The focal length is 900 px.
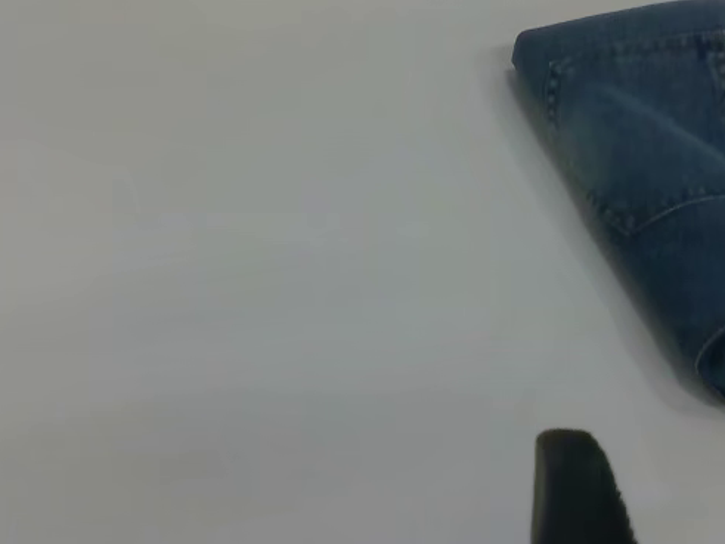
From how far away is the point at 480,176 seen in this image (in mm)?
553

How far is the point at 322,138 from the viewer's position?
560mm

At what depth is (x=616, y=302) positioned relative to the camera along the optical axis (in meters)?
0.51

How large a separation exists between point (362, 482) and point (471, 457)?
5.7 cm

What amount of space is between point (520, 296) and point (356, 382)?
10.8 centimetres

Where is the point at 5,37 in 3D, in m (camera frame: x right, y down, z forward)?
(-0.221, -0.145, 0.583)

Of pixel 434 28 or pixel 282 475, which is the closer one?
pixel 282 475

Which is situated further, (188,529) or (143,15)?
(143,15)

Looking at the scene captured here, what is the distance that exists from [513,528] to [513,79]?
302 mm

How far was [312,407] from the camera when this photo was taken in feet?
1.52

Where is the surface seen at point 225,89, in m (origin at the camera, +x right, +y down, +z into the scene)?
(-0.085, -0.114, 0.575)

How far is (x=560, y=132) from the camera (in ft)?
1.79

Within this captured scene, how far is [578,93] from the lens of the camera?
1.776ft

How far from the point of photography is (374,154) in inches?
21.90

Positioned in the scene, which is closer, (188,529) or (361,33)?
(188,529)

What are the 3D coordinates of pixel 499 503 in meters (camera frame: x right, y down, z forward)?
(0.068, 0.115, 0.443)

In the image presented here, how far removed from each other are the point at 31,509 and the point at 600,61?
1.310 feet

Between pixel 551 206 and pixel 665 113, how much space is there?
0.09 metres

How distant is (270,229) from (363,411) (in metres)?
0.12

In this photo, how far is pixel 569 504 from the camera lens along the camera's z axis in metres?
0.10

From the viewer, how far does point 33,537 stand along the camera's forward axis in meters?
0.42
